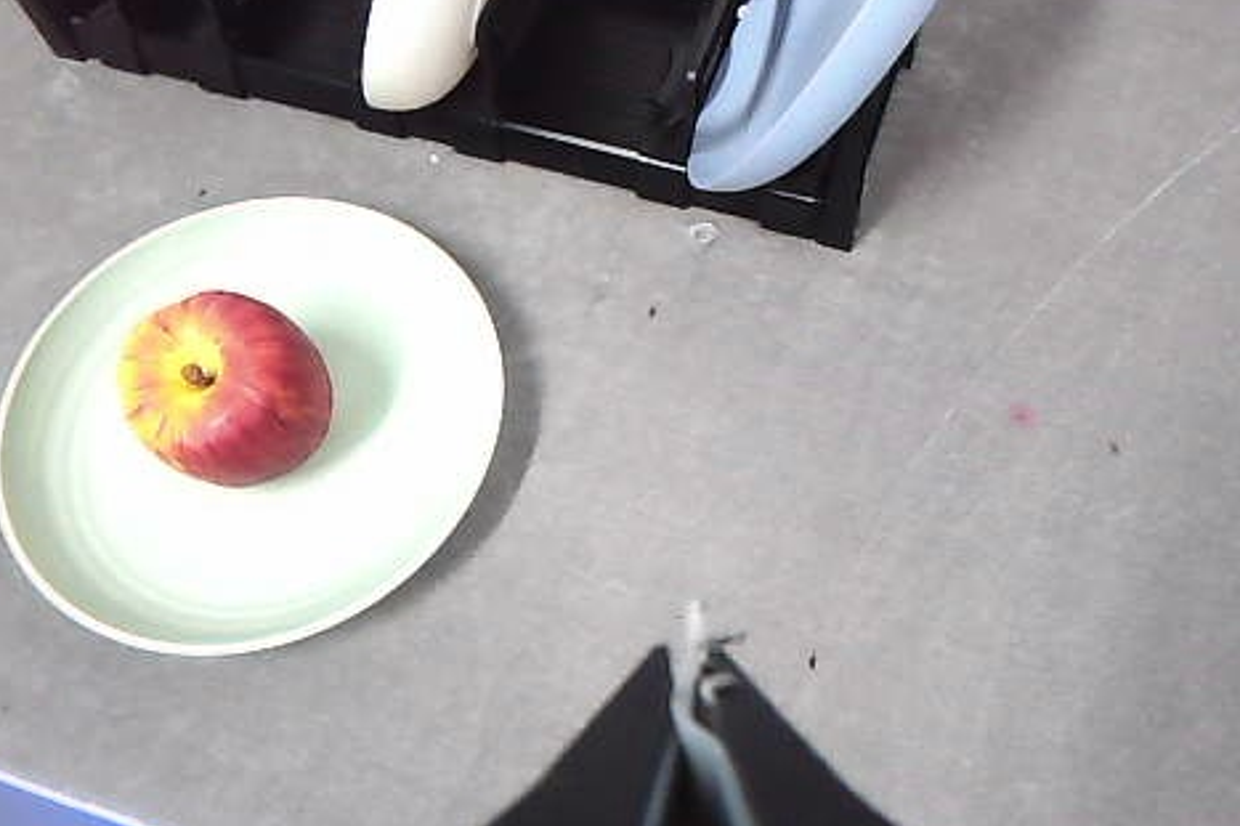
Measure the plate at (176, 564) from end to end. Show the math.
True size ≈ 20.1 cm
Edge pixels: (64, 610), (432, 242)
Size in pixels = √((432 − 64)² + (610 − 242)²) = 520 px
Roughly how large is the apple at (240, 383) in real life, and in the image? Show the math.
True size ≈ 6.8 cm
Edge pixels: (134, 428), (317, 351)
Size in pixels = √((317 − 134)² + (428 − 351)²) = 199 px
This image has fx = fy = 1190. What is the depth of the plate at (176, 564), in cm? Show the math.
Depth = focal length × true size / size in pixels = 1190 × 20.1 / 520 = 46.0 cm
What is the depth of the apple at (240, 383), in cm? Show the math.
Depth = focal length × true size / size in pixels = 1190 × 6.8 / 199 = 40.7 cm
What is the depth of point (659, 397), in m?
0.49
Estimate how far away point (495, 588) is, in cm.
46.1
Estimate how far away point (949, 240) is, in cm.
51.9
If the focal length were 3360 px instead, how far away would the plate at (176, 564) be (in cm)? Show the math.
Depth = focal length × true size / size in pixels = 3360 × 20.1 / 520 = 129.9 cm
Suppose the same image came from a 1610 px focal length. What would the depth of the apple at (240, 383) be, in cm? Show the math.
Depth = focal length × true size / size in pixels = 1610 × 6.8 / 199 = 55.0 cm
